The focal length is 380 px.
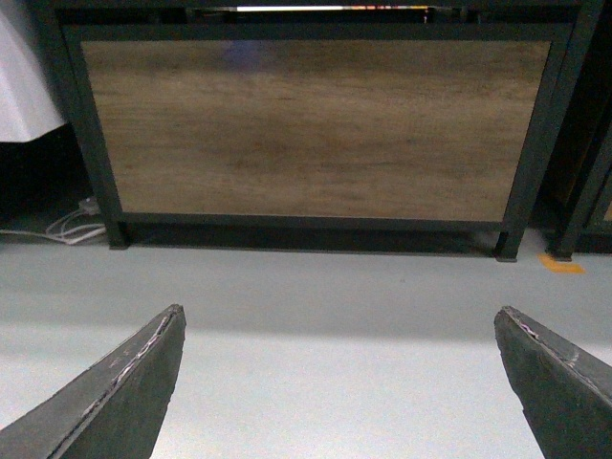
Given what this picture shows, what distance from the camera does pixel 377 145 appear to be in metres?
0.88

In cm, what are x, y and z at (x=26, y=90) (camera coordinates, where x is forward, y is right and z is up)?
(82.0, -60.9, 31.3)

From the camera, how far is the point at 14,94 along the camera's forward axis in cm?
80.1

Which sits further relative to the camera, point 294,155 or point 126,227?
point 126,227

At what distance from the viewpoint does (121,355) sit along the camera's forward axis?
78mm

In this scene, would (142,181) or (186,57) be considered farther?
(142,181)

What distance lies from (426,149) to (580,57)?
0.34m

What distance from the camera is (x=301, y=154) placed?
903mm

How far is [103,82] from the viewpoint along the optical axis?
2.766 feet

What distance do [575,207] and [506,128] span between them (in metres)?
0.32

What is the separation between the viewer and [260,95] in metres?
0.83

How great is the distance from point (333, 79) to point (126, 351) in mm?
816

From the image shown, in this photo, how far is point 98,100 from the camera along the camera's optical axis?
34.14 inches

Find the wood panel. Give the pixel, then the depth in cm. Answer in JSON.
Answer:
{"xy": [316, 124], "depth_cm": 86.2}

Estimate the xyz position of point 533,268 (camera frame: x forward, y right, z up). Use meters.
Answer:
(0.967, 0.581, -0.087)

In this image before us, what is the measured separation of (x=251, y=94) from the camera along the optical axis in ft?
2.74

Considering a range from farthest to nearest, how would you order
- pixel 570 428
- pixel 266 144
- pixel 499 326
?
pixel 266 144
pixel 499 326
pixel 570 428

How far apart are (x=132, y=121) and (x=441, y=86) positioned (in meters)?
0.70
